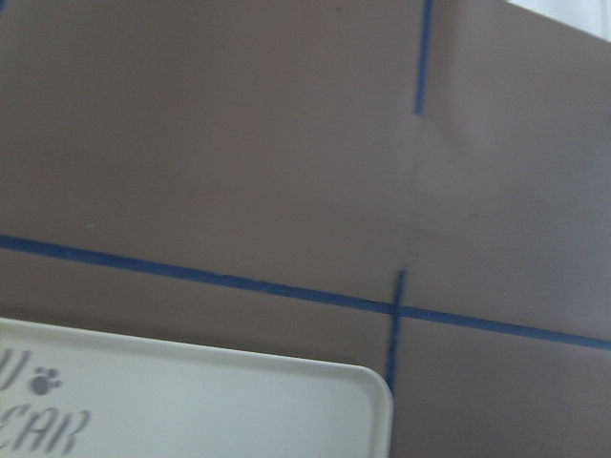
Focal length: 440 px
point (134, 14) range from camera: 0.402 metres
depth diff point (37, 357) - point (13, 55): -0.049 metres
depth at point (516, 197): 0.464 metres
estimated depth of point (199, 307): 0.354 metres
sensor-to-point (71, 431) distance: 0.310 metres
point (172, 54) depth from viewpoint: 0.402 metres
